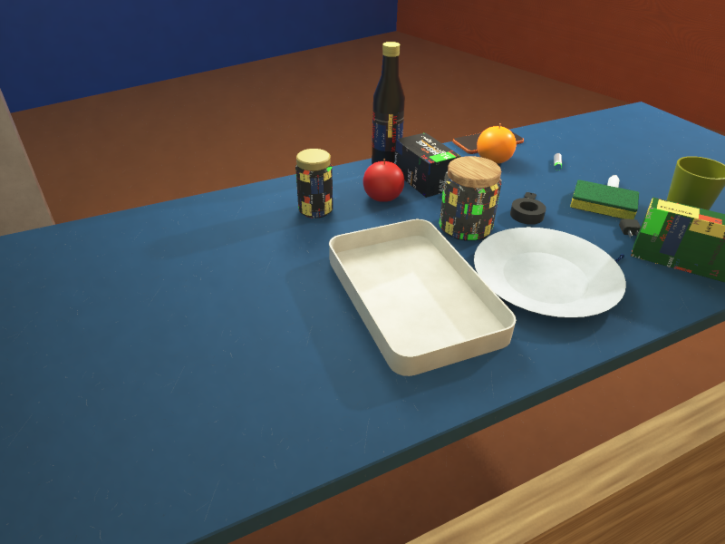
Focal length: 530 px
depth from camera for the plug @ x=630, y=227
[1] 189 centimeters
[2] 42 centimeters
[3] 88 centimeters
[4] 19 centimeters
[3]
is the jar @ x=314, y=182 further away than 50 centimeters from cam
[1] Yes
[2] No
[1]
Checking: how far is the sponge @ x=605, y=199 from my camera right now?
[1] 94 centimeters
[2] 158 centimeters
[1]
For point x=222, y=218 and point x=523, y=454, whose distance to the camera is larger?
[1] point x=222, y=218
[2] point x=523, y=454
[2]
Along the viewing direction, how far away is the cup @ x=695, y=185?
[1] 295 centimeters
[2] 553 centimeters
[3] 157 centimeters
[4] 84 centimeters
[4]
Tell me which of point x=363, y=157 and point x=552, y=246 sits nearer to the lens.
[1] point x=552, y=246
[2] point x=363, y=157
[1]
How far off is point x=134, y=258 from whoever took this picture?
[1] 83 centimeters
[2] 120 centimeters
[1]
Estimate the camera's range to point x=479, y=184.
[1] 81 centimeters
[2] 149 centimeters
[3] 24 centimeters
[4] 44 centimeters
[1]
